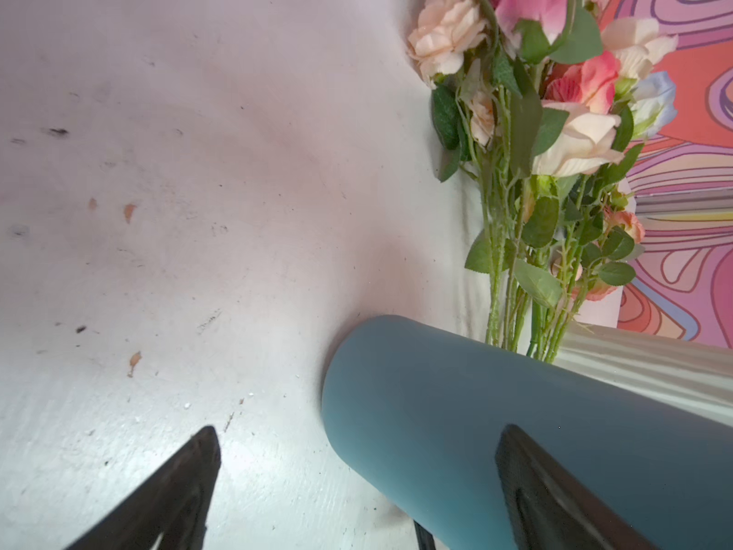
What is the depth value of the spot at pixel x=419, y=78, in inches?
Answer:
9.5
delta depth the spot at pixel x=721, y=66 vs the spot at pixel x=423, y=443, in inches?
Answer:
11.5
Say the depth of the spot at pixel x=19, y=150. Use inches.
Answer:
4.4
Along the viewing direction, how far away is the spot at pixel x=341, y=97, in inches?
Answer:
7.8
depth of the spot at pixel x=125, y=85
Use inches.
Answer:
5.1
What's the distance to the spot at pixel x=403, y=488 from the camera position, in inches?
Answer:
5.8
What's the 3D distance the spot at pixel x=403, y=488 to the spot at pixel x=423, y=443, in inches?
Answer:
1.0
